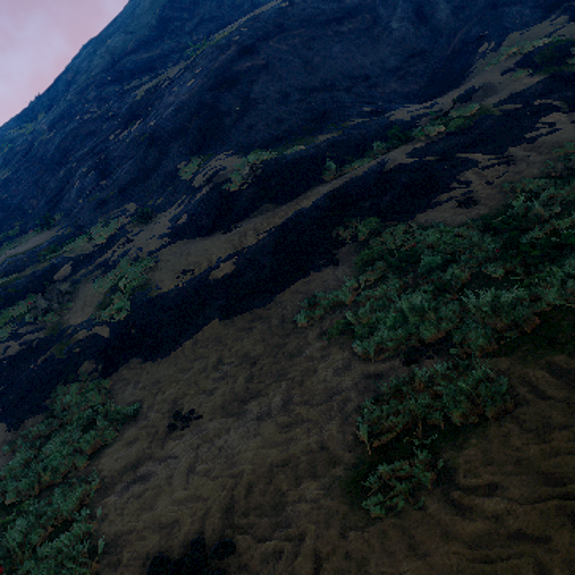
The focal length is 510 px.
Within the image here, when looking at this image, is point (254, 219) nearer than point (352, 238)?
No

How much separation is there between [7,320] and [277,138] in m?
10.2

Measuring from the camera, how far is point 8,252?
19.3 m

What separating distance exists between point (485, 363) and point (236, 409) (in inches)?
136

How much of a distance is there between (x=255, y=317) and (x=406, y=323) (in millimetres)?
4102

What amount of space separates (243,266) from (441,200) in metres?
4.51

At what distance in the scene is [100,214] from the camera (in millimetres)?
18077

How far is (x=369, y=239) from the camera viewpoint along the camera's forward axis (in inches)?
424

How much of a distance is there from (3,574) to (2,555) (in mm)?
189

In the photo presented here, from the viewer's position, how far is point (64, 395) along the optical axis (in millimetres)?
10567

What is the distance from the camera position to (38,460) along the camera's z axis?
851cm

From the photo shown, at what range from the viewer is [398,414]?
4943mm

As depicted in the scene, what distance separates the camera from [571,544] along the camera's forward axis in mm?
3051

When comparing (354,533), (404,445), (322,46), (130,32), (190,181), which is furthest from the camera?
(130,32)

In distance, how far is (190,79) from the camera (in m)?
21.2

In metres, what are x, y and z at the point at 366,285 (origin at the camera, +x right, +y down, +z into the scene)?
(1.36, -0.08, 9.25)

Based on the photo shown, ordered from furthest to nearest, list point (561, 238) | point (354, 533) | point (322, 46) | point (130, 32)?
point (130, 32) > point (322, 46) > point (561, 238) > point (354, 533)

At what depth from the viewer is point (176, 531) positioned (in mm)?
4900

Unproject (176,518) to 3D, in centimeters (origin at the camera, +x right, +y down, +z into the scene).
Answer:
(-112, 226, 511)

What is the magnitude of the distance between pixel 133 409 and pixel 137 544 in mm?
3651

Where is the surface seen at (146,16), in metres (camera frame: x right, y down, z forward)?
(-10.19, -19.56, 34.19)

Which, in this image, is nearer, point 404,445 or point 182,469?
point 404,445

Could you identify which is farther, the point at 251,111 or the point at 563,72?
the point at 251,111
